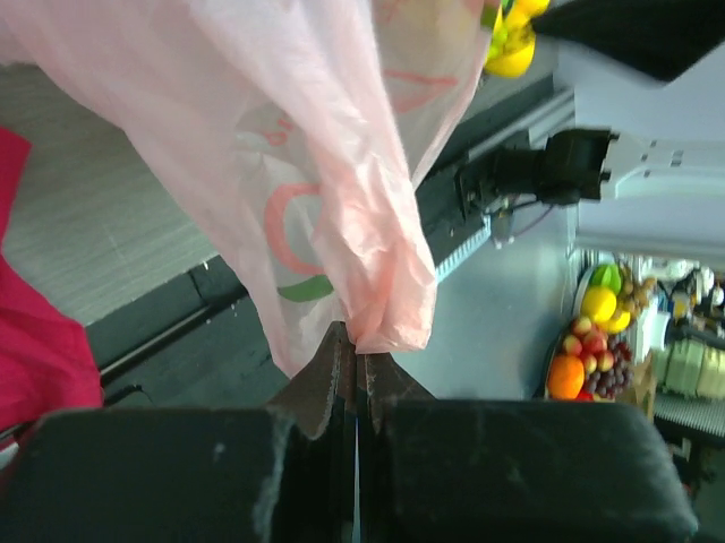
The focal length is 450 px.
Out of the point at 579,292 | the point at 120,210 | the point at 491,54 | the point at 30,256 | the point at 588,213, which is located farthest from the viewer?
the point at 579,292

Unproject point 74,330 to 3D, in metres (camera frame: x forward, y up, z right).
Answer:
(0.265, -0.034, -0.174)

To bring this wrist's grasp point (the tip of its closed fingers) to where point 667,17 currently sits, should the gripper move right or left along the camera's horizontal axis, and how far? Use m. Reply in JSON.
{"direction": "right", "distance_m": 0.146}

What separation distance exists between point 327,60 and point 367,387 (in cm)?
8.0

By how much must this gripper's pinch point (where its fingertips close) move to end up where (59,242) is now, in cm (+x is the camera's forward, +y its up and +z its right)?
(10.7, 3.7, -17.4)

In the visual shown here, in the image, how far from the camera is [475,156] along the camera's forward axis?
57.6 cm

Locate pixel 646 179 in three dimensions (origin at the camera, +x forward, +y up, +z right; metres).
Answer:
(0.481, 0.104, 0.309)

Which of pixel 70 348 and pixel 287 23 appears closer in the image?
pixel 287 23

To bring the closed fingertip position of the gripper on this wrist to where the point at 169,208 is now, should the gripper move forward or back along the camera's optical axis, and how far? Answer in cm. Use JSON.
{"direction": "forward", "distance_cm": 15.1}

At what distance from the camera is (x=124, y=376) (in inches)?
11.67

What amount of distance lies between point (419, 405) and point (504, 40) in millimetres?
482

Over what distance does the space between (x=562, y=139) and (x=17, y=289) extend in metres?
0.536

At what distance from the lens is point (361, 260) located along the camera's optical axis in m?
0.115

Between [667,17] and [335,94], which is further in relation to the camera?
[667,17]

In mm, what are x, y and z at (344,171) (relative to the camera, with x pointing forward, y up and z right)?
(113, 26, -5)

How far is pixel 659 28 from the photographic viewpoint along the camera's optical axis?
8.22 inches

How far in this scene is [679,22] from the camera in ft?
0.678

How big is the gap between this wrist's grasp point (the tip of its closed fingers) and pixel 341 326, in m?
0.013

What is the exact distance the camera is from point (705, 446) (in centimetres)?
428.4

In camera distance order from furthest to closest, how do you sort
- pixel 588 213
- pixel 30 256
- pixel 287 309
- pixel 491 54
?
pixel 588 213 > pixel 491 54 > pixel 30 256 > pixel 287 309

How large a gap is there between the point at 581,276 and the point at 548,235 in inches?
9.73

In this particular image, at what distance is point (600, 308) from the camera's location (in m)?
0.919

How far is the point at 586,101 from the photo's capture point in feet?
2.574

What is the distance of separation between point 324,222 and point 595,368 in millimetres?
859

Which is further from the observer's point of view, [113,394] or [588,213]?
[588,213]

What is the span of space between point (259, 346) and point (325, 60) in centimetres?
29.3

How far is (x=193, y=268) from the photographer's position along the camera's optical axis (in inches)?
12.66
